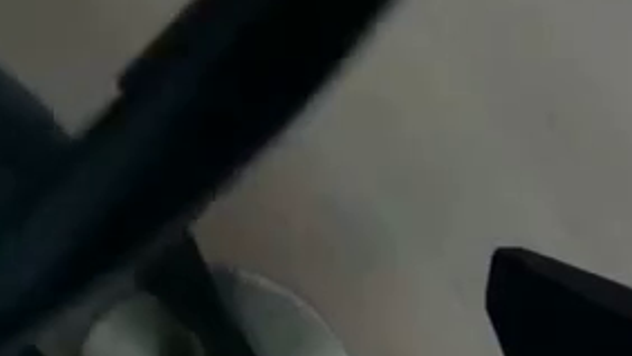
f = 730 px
> How much distance separates the camera from pixel [525, 260] in centimetres? Leave out the unit.
10.9
> How far would I have to move to get from pixel [272, 294] to pixel [628, 216] in a straight line in centimetres? Leave out the unit.
12.4
> Estimate depth: pixel [77, 12]. (in centimetres) Leave out the unit.
25.7
> Distance from pixel [525, 260] to pixel [110, 83] in centimetres? Leave out the unit.
18.7
> Checking: how far is pixel [462, 27] from my camera right now in centimetres? Leave out the unit.
27.0
> Looking at this photo, what's the depth of pixel [110, 83] in centimetres? Leave out the unit.
25.8
